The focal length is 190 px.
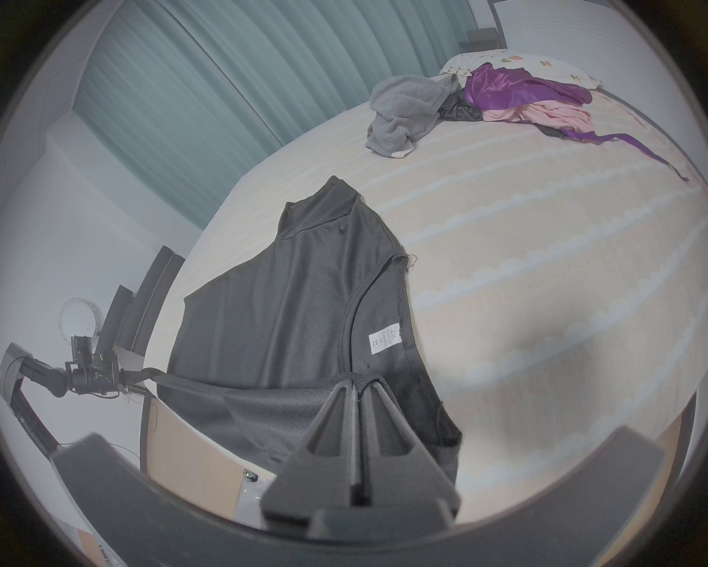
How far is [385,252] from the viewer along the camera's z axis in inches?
8.34

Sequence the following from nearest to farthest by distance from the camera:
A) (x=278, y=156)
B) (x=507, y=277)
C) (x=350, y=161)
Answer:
(x=507, y=277)
(x=350, y=161)
(x=278, y=156)

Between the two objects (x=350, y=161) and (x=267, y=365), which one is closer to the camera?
(x=267, y=365)

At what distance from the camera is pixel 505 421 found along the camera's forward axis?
9.5 cm

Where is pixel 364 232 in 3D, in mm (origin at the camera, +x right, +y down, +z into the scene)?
(12, -65, 245)

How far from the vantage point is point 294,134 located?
1221 mm

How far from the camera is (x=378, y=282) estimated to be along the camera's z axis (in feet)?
0.659

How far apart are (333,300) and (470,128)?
1.380ft

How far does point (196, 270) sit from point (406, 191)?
740 mm

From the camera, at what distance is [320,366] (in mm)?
181

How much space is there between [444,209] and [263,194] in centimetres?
60.9

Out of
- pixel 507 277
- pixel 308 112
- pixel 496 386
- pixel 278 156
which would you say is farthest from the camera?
pixel 308 112

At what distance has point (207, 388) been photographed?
0.688 ft

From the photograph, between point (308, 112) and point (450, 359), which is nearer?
point (450, 359)

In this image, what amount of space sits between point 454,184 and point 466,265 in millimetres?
132

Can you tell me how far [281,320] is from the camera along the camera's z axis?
0.228m

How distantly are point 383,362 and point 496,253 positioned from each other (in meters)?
0.148

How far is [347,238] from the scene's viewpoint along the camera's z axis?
9.73 inches

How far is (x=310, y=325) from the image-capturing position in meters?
0.212

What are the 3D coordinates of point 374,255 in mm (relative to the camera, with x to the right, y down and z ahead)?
(22, -31, 221)

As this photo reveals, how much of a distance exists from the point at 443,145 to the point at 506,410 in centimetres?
39.3

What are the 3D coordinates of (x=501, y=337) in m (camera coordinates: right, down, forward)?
(0.116, 0.043, 0.126)

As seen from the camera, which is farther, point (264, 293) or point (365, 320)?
point (264, 293)
